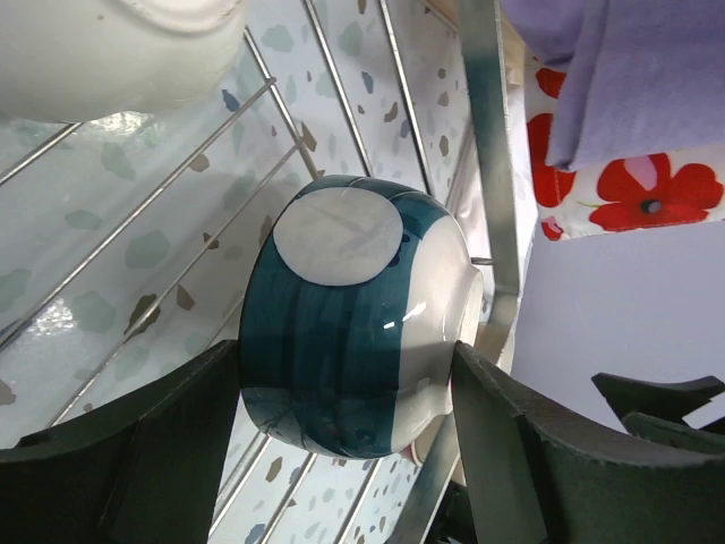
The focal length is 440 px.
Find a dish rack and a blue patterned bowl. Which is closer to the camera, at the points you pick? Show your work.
Dish rack: at (66, 308), depth ≈ 15.5 cm
Blue patterned bowl: at (366, 288), depth ≈ 11.7 cm
Comparison: 11.7 < 15.5
Answer: blue patterned bowl
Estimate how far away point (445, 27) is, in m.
0.340
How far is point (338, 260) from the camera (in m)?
0.120
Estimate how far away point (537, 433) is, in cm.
7.3
